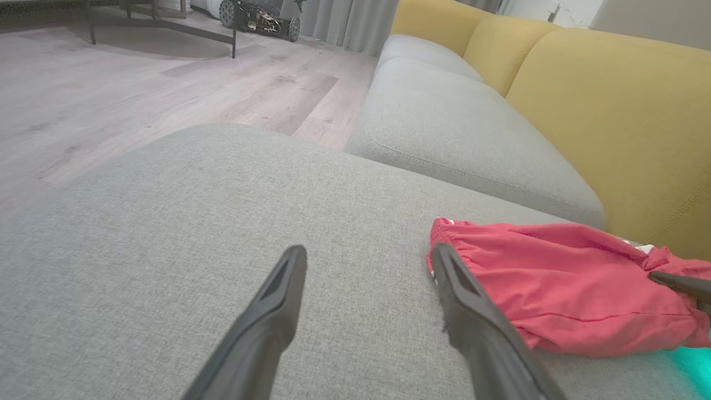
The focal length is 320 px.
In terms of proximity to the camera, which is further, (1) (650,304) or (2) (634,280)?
(2) (634,280)

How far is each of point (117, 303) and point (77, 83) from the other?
1510 millimetres

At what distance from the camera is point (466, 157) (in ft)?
2.06

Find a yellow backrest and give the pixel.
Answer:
[637,126]

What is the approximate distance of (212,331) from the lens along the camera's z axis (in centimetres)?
18.8

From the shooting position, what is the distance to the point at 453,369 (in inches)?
7.76

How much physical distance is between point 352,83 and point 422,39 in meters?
0.81

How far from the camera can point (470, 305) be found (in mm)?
75

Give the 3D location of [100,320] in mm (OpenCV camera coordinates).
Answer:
(-149, 70, 182)

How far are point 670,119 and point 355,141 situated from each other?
636 mm

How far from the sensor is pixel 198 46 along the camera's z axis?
82.72 inches

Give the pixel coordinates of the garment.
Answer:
(570, 291)

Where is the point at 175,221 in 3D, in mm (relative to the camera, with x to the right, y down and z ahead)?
(-144, 18, 260)

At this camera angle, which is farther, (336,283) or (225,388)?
(336,283)

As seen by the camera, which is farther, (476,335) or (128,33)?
(128,33)

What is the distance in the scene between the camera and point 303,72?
2.22 meters

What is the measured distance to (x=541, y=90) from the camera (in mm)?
1187

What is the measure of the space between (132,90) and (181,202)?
136.3 cm

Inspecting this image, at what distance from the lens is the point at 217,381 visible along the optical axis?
6.0 cm
